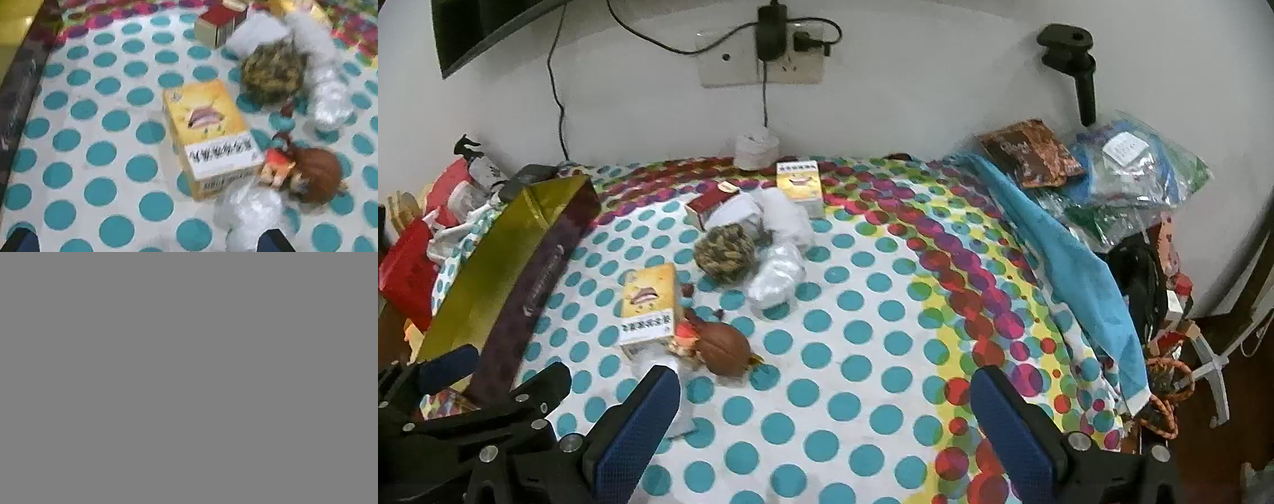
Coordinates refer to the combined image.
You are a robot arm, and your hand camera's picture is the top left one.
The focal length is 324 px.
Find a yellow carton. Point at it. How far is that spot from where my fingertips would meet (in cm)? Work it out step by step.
Where the fingertips would meet: at (146, 224), depth ≈ 13.1 cm
Yellow carton: at (210, 136), depth ≈ 22.4 cm
Forward = object depth − fingertip depth = 22.4 − 13.1 = 9.3 cm
Right of the fingertips ≈ 4.5 cm
Down from the fingertips ≈ -3.8 cm
Distance = √(forward² + right² + down²) = √(9.3² + 4.5² + (-3.8)²) = 11.0 cm
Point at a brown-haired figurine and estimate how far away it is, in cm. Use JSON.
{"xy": [308, 175], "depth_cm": 19.2}
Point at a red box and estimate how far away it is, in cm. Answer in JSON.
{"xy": [218, 25], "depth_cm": 30.6}
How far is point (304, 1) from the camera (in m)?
0.33
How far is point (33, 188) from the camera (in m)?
0.24
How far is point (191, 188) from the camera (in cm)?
22.8
